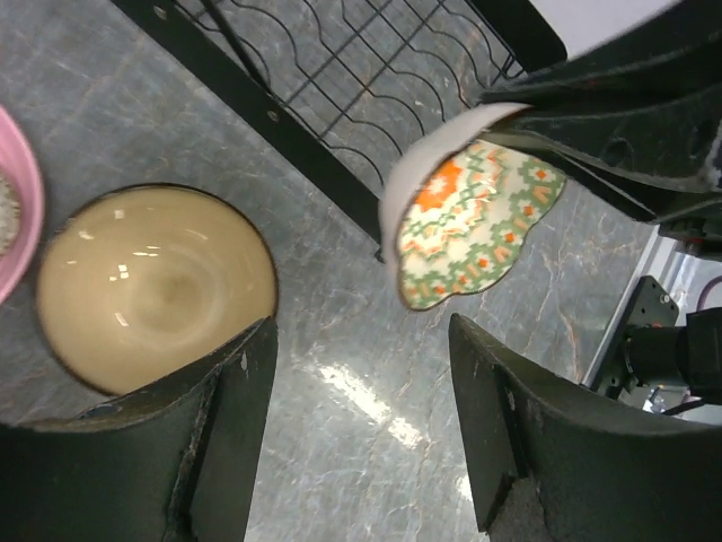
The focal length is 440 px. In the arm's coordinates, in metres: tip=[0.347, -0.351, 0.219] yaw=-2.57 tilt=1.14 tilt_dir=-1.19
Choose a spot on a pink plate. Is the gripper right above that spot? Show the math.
Pink plate: pixel (18, 164)
Spot straight below the gripper: (261, 353)
Offset right in the picture ~ -0.159 m
Offset up in the picture ~ 0.111 m
Picture right, in the arm's axes = (cos(yaw), sin(yaw)) = (cos(-2.57), sin(-2.57)) = (-0.841, -0.541)
Picture up, in the arm's axes = (-sin(yaw), cos(yaw)) = (0.541, -0.841)
Move = offset right * picture right + offset up * picture up = -0.159 * (-0.841, -0.541) + 0.111 * (0.541, -0.841) = (0.194, -0.007) m
Goal = tip + move = (0.347, -0.351) + (0.194, -0.007) = (0.541, -0.358) m
Distance to move = sqrt(0.194**2 + (-0.007)**2) = 0.194 m
Lined up (within 0.02 m)? 0.194 >= 0.02, so no
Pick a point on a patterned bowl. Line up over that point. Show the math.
Patterned bowl: pixel (465, 198)
Spot straight below the gripper: (261, 353)
Offset right in the picture ~ 0.071 m
Offset up in the picture ~ 0.071 m
Picture right, in the arm's axes = (cos(yaw), sin(yaw)) = (cos(-2.57), sin(-2.57)) = (-0.841, -0.541)
Picture up, in the arm's axes = (-sin(yaw), cos(yaw)) = (0.541, -0.841)
Move = offset right * picture right + offset up * picture up = 0.071 * (-0.841, -0.541) + 0.071 * (0.541, -0.841) = (-0.021, -0.098) m
Goal = tip + move = (0.347, -0.351) + (-0.021, -0.098) = (0.326, -0.449) m
Distance to move = sqrt((-0.021)**2 + (-0.098)**2) = 0.100 m
Lined up to begin with (within 0.02 m)? 0.100 >= 0.02, so no
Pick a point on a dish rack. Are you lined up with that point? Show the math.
Dish rack: pixel (340, 81)
Spot straight below the gripper: (261, 353)
Offset right in the picture ~ 0.055 m
Offset up in the picture ~ 0.238 m
Picture right, in the arm's axes = (cos(yaw), sin(yaw)) = (cos(-2.57), sin(-2.57)) = (-0.841, -0.541)
Picture up, in the arm's axes = (-sin(yaw), cos(yaw)) = (0.541, -0.841)
Move = offset right * picture right + offset up * picture up = 0.055 * (-0.841, -0.541) + 0.238 * (0.541, -0.841) = (0.083, -0.230) m
Goal = tip + move = (0.347, -0.351) + (0.083, -0.230) = (0.430, -0.581) m
Distance to move = sqrt(0.083**2 + (-0.230)**2) = 0.245 m
Lined up (within 0.02 m)? 0.245 >= 0.02, so no
